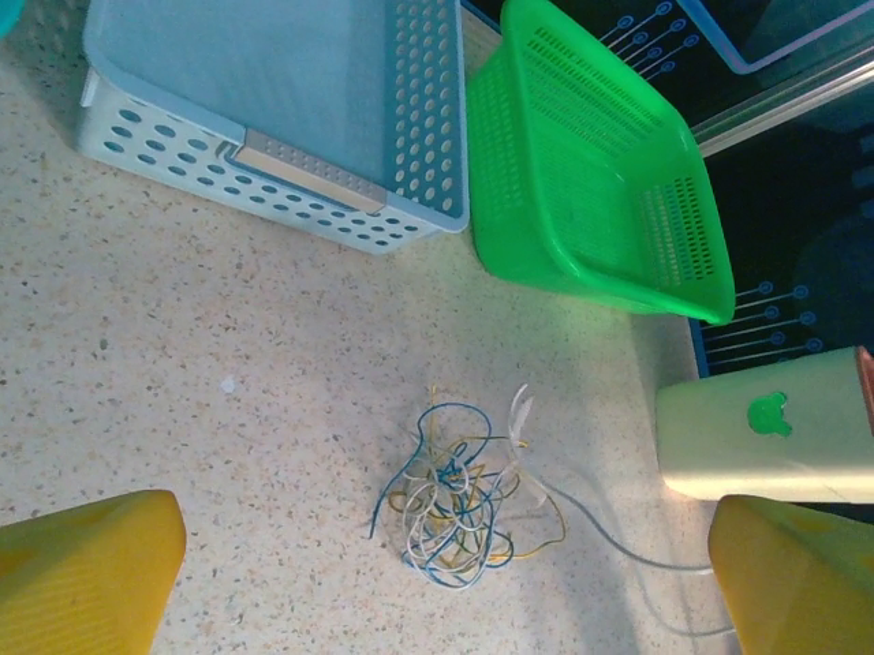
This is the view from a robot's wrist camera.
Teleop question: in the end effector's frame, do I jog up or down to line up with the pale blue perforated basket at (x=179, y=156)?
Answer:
up
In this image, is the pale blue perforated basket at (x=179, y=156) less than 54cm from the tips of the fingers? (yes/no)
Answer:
yes
